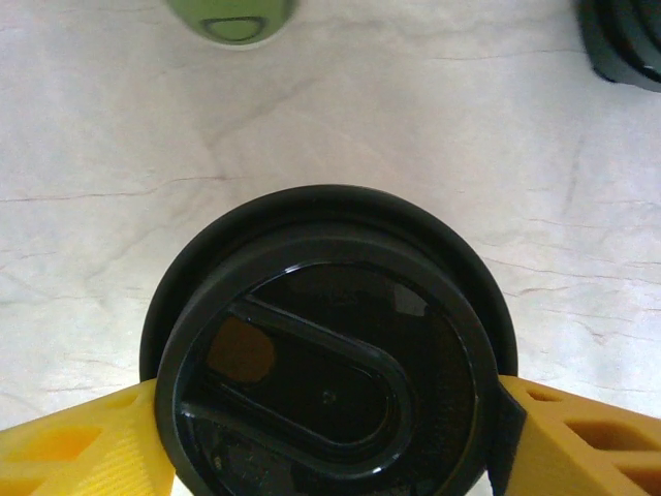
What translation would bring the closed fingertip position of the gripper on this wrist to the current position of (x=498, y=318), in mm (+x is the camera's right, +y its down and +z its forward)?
(38, -19, 1)

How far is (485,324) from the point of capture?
9.4cm

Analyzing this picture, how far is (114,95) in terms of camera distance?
0.650 ft

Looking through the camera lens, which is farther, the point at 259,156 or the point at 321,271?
the point at 259,156

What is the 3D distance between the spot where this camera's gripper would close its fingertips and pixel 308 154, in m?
0.142

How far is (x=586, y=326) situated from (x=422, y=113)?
0.493 ft

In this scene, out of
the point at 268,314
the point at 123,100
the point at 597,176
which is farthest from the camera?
the point at 597,176

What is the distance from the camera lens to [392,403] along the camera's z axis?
0.279 feet

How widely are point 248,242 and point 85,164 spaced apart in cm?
15.8

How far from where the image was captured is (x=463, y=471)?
86mm

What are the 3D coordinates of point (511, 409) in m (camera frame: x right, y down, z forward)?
(0.036, 0.031, 0.077)

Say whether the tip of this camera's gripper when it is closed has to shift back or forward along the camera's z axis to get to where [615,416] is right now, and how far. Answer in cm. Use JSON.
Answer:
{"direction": "back", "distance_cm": 2.3}

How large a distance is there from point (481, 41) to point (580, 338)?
0.171 m

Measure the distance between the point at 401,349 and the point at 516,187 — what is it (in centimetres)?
16.8

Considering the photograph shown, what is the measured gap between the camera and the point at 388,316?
0.082 meters

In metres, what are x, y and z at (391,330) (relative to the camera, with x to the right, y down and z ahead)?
(0.014, 0.016, 0.083)

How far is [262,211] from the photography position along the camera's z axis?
91mm

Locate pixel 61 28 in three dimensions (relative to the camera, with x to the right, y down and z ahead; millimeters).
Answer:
(-127, -106, 194)

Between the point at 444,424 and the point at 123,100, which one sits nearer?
the point at 444,424

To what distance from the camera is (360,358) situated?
0.267ft

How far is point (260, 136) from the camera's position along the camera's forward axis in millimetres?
205

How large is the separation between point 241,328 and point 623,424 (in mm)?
71

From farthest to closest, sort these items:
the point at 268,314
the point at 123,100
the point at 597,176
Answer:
the point at 597,176
the point at 123,100
the point at 268,314

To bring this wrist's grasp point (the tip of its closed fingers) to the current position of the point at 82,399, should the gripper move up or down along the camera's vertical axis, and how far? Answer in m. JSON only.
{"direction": "down", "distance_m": 0.044}

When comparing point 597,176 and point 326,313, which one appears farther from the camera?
point 597,176

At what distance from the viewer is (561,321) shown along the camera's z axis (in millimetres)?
226

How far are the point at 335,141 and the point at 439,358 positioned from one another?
14.8cm
